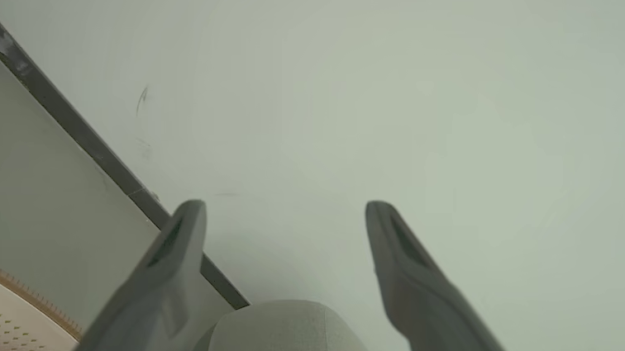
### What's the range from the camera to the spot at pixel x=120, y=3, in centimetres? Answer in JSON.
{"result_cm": 66.7}

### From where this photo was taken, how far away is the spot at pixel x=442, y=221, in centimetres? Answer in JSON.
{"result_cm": 97.0}

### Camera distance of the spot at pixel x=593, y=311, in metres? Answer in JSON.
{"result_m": 1.161}

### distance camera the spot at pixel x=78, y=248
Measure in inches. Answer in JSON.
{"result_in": 27.9}

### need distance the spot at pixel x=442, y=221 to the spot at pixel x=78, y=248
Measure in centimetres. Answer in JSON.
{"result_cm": 76.4}

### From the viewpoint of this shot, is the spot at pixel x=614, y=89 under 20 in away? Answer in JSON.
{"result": false}

